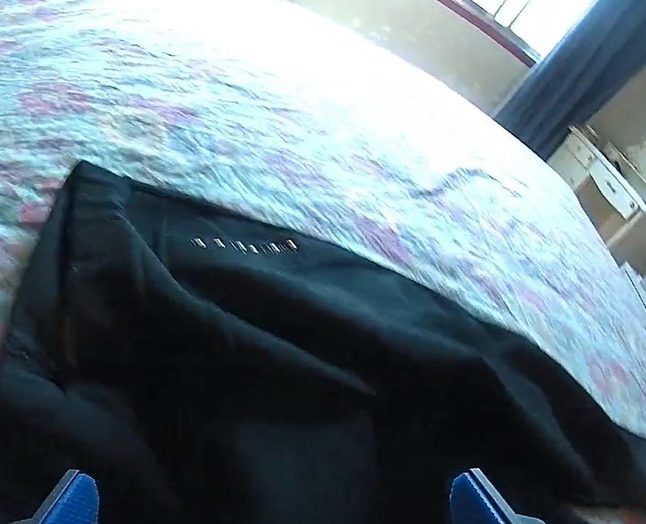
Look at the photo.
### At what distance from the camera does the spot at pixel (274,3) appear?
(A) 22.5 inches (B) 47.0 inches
(B)

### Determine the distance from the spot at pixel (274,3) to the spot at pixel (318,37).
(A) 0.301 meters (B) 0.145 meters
(A)

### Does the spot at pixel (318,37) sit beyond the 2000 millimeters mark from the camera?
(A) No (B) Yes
(A)

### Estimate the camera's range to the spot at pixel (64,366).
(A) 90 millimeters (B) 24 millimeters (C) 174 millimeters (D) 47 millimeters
(C)

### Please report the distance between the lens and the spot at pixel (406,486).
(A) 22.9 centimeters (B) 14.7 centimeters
(A)

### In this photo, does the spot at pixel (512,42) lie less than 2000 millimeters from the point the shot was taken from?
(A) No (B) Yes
(A)

